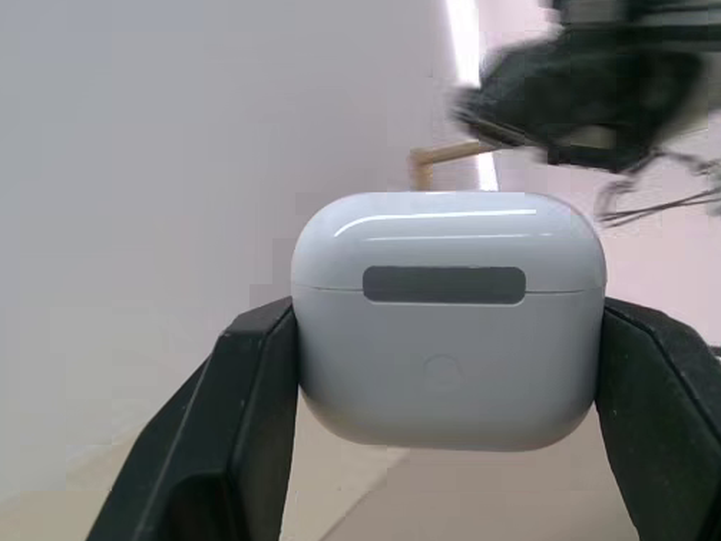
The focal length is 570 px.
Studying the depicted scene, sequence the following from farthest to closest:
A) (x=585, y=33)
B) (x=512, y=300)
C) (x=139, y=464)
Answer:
(x=585, y=33) > (x=512, y=300) > (x=139, y=464)

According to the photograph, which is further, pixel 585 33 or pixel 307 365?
pixel 585 33

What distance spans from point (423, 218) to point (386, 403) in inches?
1.18

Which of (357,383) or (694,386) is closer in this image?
(694,386)

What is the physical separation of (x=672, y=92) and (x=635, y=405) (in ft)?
0.494

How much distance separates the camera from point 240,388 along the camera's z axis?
69 millimetres

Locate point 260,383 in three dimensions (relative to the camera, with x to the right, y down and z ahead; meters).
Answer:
(-0.013, 0.014, 0.072)

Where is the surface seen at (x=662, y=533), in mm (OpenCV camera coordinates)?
(38, 33, 66)

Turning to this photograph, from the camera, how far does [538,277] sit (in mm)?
82

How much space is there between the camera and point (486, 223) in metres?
0.083

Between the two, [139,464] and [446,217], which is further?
[446,217]

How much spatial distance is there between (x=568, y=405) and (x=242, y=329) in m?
0.052

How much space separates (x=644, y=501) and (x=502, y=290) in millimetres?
34

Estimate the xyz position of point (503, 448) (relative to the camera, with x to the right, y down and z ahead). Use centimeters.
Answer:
(2.4, 2.9, 9.0)

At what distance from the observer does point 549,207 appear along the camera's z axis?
0.275ft

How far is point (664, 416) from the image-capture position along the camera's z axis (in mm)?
67

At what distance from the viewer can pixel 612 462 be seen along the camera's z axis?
83mm

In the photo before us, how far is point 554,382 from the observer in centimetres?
8.5

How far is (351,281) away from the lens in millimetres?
87

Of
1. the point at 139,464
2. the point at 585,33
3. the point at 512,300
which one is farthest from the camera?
the point at 585,33

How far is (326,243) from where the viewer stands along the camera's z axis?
87mm
